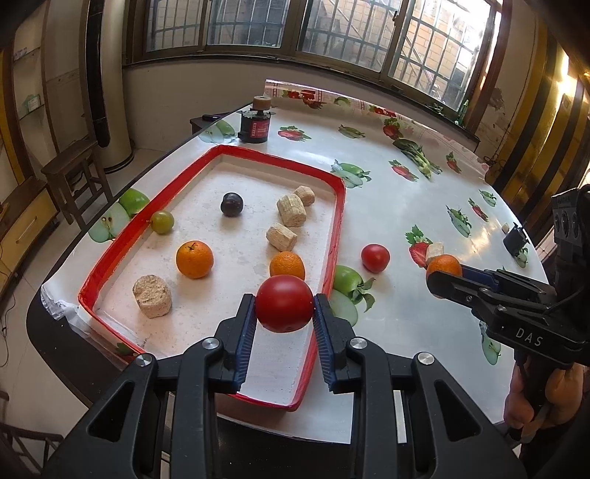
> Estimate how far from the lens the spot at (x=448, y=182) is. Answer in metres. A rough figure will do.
0.51 metres
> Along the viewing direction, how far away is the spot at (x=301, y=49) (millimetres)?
1098 millimetres
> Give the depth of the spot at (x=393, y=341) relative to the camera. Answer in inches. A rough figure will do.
8 inches
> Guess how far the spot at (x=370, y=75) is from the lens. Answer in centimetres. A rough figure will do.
109 centimetres
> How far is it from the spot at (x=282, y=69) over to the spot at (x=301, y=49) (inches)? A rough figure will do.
9 inches
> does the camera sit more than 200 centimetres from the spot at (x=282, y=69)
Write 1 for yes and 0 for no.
0
